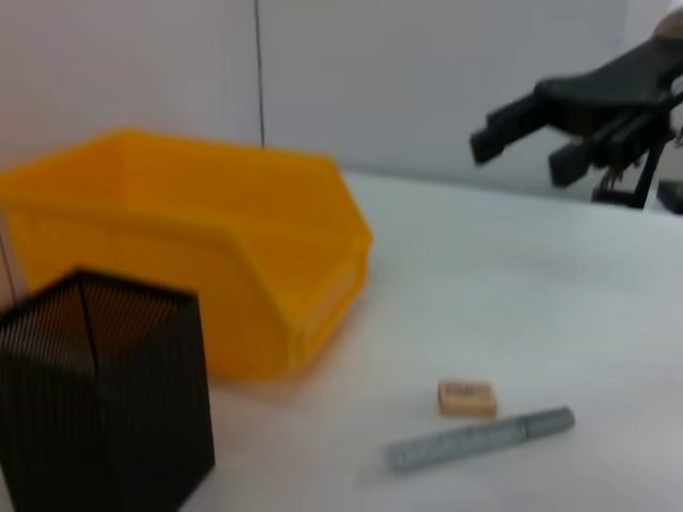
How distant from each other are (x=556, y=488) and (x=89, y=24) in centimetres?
47.9

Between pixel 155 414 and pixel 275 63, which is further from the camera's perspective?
pixel 275 63

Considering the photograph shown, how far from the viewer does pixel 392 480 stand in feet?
1.118

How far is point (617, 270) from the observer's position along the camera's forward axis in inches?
22.13

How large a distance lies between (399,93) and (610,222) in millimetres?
275

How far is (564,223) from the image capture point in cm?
65.5

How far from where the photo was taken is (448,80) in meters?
0.737

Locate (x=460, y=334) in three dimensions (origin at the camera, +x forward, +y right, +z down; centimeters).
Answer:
(46.9, 9.1, 5.5)

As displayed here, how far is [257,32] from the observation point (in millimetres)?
781

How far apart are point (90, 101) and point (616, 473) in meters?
0.472

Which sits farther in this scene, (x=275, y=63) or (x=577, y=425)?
(x=275, y=63)

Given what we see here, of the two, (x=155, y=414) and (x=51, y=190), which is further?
(x=51, y=190)

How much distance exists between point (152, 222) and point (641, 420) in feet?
1.006

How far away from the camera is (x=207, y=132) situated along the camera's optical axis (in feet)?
2.351

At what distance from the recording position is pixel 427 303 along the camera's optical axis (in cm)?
50.9

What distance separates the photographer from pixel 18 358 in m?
0.259

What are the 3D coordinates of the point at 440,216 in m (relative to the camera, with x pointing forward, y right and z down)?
(0.671, 0.110, -0.044)

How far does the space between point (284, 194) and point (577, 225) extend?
32.9cm

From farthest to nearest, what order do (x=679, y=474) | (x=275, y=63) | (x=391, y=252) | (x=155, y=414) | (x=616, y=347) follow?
(x=275, y=63), (x=391, y=252), (x=616, y=347), (x=679, y=474), (x=155, y=414)

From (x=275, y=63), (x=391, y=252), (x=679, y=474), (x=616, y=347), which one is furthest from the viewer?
(x=275, y=63)

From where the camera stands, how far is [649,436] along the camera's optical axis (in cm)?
37.4

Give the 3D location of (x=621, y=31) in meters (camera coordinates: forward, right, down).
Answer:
(0.667, 0.292, -0.231)

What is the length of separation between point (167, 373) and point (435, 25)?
559mm
